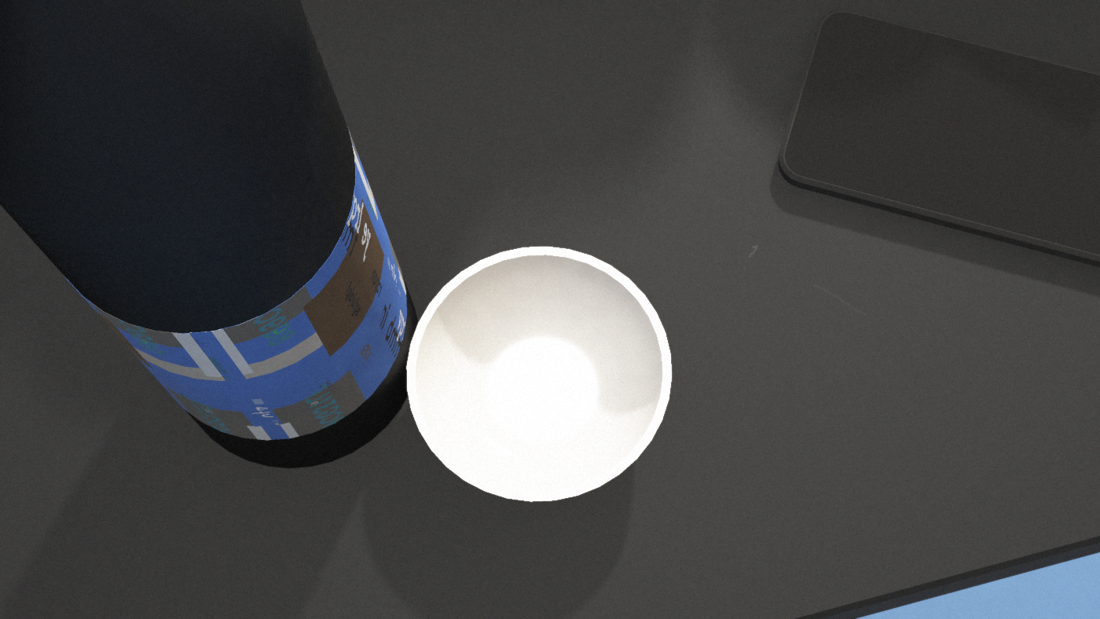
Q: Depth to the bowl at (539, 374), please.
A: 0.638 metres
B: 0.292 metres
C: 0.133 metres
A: A
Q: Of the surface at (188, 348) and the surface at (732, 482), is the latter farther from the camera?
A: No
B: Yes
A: B
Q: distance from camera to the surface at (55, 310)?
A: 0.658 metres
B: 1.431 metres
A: A
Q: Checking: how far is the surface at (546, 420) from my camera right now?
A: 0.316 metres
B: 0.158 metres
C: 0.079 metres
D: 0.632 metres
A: D
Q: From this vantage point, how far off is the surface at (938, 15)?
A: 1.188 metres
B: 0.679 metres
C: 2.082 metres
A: B
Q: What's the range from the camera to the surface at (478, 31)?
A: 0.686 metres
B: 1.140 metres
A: A
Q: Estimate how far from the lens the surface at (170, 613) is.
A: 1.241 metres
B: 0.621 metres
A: B
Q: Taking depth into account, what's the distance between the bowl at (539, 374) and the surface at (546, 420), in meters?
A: 0.017 metres
